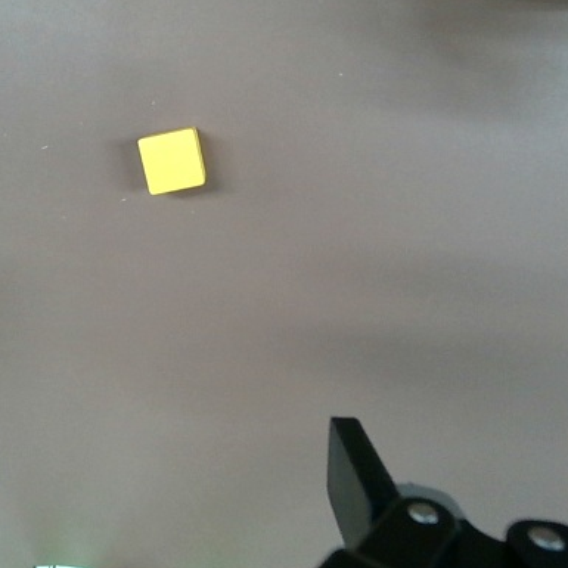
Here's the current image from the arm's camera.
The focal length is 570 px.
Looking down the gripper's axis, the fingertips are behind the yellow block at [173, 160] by 34.1 cm.
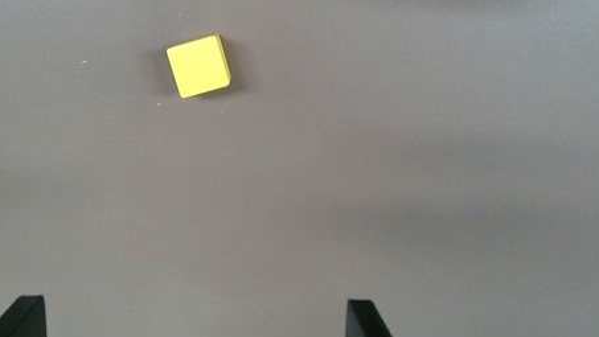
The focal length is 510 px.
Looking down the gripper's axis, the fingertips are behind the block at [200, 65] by 33.5 cm.
